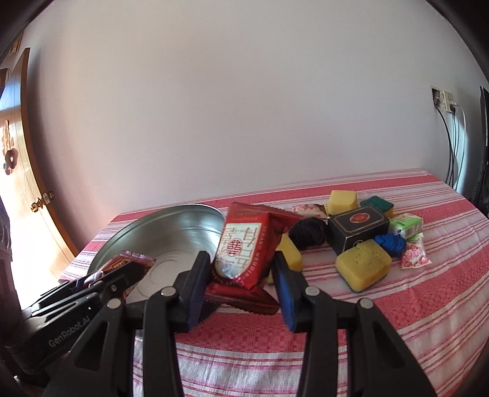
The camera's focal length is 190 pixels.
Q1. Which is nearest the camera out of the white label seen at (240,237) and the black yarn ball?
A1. The white label sits closer.

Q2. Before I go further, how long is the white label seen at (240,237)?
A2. It's 3.3 cm long.

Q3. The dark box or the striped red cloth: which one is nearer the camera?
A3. That's the striped red cloth.

